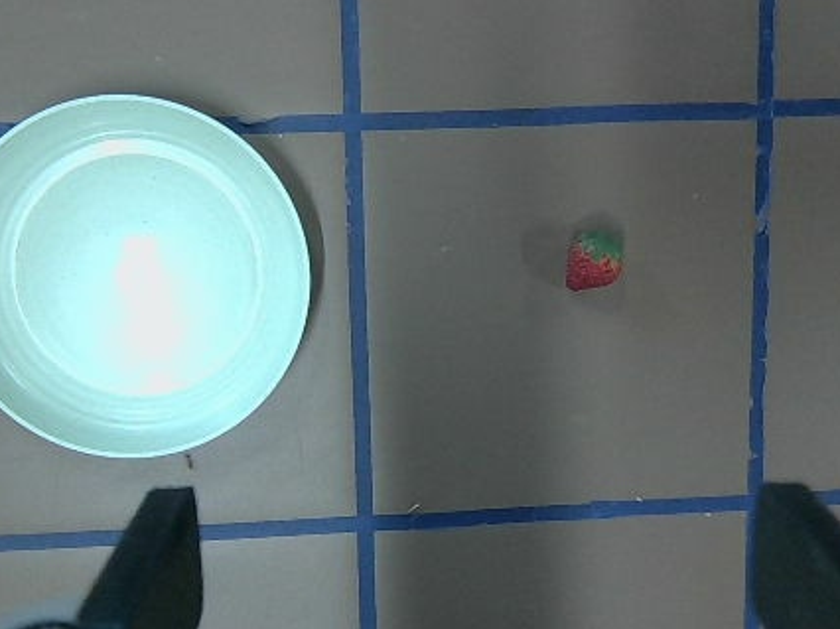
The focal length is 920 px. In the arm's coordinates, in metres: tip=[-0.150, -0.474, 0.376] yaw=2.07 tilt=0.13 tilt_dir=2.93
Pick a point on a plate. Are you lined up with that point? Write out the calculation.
Plate: at (127, 277)
Spot straight below the gripper: (388, 279)
Offset right in the picture: about -0.145 m
Offset up in the picture: about 0.006 m
Picture right, in the arm's axes = (cos(yaw), sin(yaw)) = (cos(2.07), sin(2.07)) = (-0.479, 0.878)
Picture up, in the arm's axes = (-sin(yaw), cos(yaw)) = (-0.878, -0.479)
Move = offset right * picture right + offset up * picture up = -0.145 * (-0.479, 0.878) + 0.006 * (-0.878, -0.479) = (0.064, -0.130) m
Target = tip + move = (-0.150, -0.474) + (0.064, -0.130) = (-0.086, -0.604) m
Distance to move = sqrt(0.064^2 + (-0.130)^2) = 0.145 m
Lined up (within 0.02 m)? 0.145 >= 0.02, so no
